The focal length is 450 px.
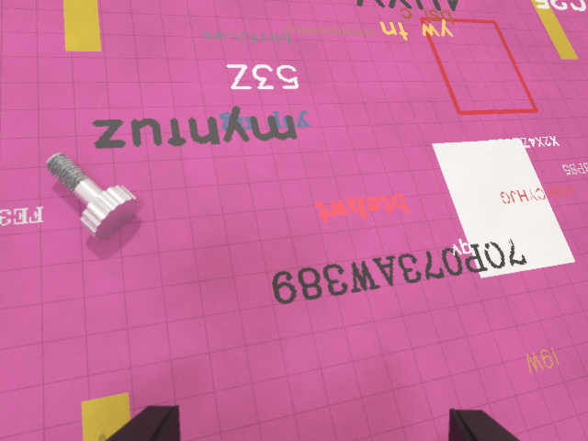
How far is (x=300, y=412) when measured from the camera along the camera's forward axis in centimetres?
19.2

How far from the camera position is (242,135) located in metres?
0.24

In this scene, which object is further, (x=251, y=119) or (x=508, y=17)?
(x=508, y=17)

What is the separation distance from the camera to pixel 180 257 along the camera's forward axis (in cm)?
20.5

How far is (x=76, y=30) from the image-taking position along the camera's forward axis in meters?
0.24

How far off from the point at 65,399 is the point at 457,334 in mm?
178

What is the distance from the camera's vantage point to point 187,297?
19.9cm

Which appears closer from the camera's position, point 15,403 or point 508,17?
point 15,403

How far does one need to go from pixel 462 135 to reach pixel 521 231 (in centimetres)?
6.8

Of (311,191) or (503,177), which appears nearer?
(311,191)

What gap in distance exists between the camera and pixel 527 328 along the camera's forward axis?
0.24 metres

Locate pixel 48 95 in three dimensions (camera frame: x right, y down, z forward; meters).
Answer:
(-0.120, -0.061, 0.220)

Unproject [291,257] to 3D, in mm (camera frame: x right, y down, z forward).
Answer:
(-1, 18, 219)

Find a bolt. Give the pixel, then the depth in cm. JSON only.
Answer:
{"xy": [100, 205], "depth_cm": 18.1}

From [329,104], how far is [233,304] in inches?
5.14

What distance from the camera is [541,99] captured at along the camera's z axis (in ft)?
1.02

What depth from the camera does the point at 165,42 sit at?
0.25 meters

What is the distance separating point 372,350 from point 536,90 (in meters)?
0.23
